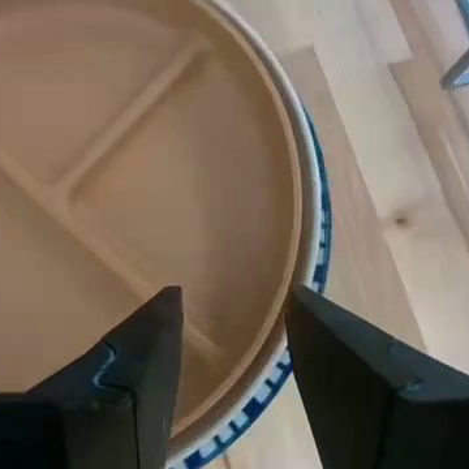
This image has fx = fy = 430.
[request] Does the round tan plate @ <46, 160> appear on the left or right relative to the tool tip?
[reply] left
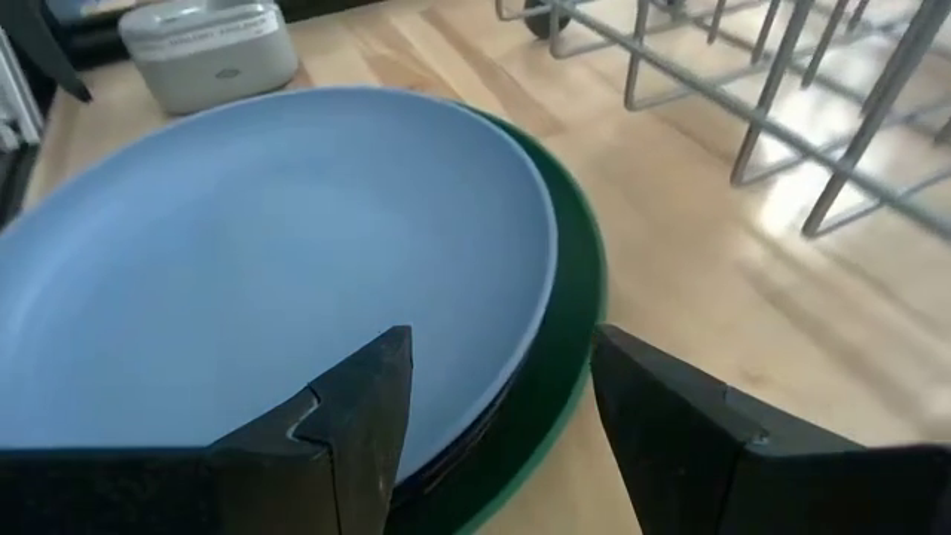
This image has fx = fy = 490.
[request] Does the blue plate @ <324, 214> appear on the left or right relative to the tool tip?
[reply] left
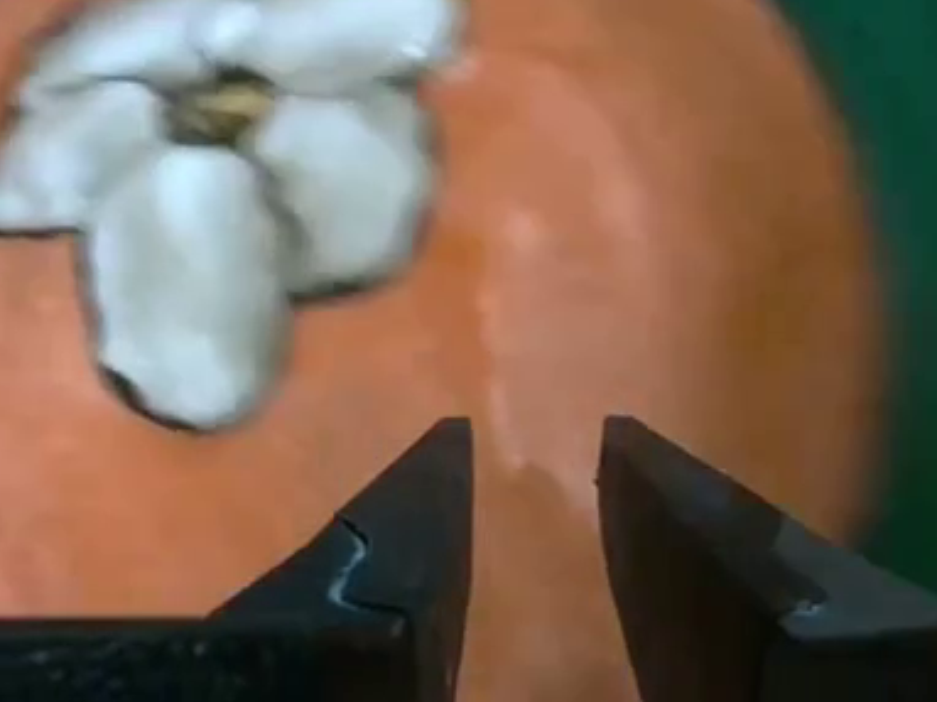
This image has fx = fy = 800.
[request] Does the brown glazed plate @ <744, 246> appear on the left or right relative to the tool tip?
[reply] right
